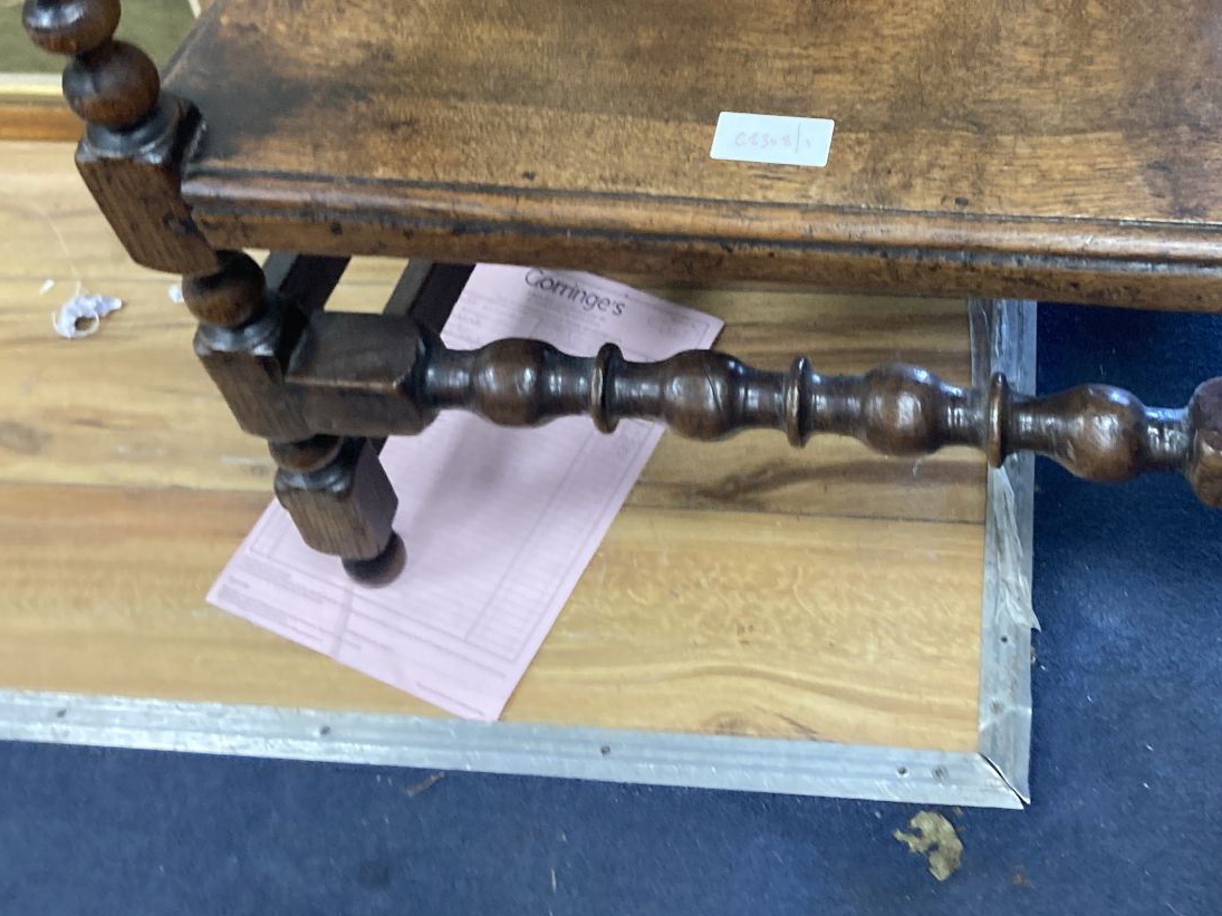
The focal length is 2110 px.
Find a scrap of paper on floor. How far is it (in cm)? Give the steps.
Location: (477, 508)
Endpoints: (347, 664), (651, 298)
Size in pixels = √((651 - 347)² + (664 - 298)²) = 476 px
True size ≈ 28.8 cm
Depth = focal length × true size / size in pixels = 2110 × 28.8 / 476 = 127.7 cm
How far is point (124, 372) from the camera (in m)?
1.39
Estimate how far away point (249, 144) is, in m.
0.94
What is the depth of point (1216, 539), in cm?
125.8
